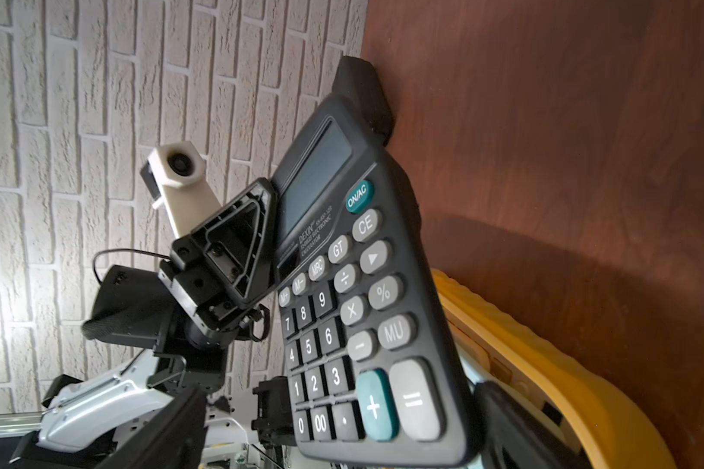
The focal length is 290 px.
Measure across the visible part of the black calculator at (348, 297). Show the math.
Physical size ≈ 16.7 cm
Edges: (300, 131), (398, 465)
Size in the image = sqrt((398 - 300)^2 + (465 - 131)^2) = 348 px
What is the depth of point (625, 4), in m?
0.168
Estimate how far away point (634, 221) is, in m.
0.156
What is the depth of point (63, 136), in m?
0.553
